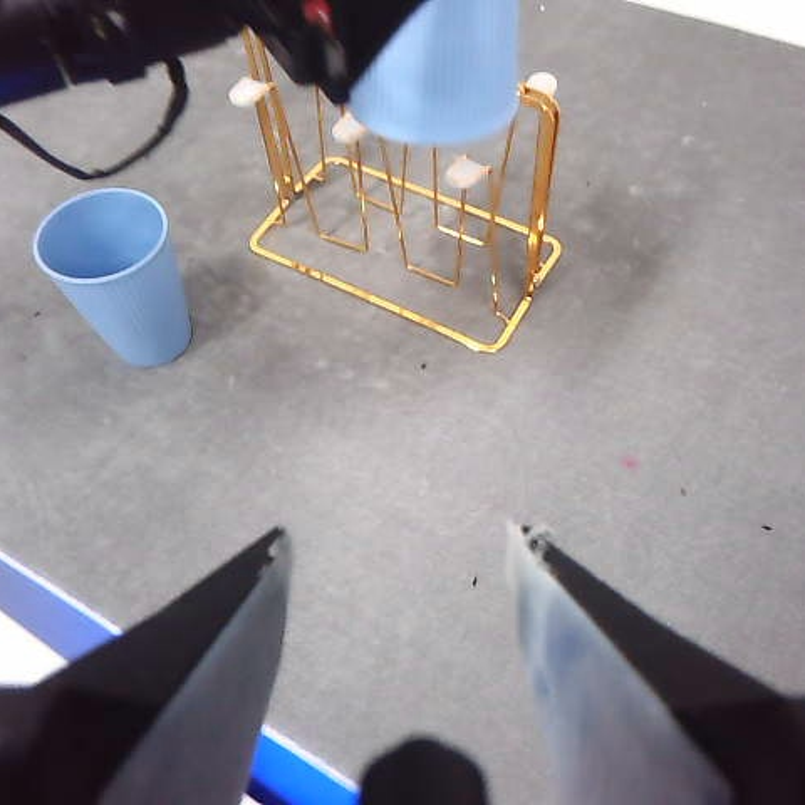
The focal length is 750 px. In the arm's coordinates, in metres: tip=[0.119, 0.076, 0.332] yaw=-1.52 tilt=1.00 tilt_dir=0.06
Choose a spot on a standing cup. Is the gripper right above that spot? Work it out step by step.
Standing cup: pixel (118, 279)
Where the gripper would land: below the picture
Gap right in the picture ≈ -0.179 m
Gap up in the picture ≈ 0.277 m
Picture right, in the arm's axes = (cos(yaw), sin(yaw)) = (cos(-1.52), sin(-1.52)) = (0.051, -0.999)
Picture up, in the arm's axes = (-sin(yaw), cos(yaw)) = (0.999, 0.051)
Move = gap right · picture right + gap up · picture up = -0.179 · (0.051, -0.999) + 0.277 · (0.999, 0.051) = (0.268, 0.193) m
Target = tip + move = (0.119, 0.076) + (0.268, 0.193) = (0.387, 0.269) m
Length of the move = √(0.268² + 0.193²) = 0.330 m
Lined up (within 0.02 m)? 0.330 ≥ 0.02, so no
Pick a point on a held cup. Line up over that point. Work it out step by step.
Held cup: pixel (436, 66)
Where the gripper would land: below the picture
Gap right in the picture ≈ 0.006 m
Gap up in the picture ≈ 0.232 m
Picture right, in the arm's axes = (cos(yaw), sin(yaw)) = (cos(-1.52), sin(-1.52)) = (0.051, -0.999)
Picture up, in the arm's axes = (-sin(yaw), cos(yaw)) = (0.999, 0.051)
Move = gap right · picture right + gap up · picture up = 0.006 · (0.051, -0.999) + 0.232 · (0.999, 0.051) = (0.232, 0.006) m
Target = tip + move = (0.119, 0.076) + (0.232, 0.006) = (0.351, 0.082) m
Length of the move = √(0.232² + 0.006²) = 0.232 m
Lined up already (within 0.02 m)? 0.232 ≥ 0.02, so no
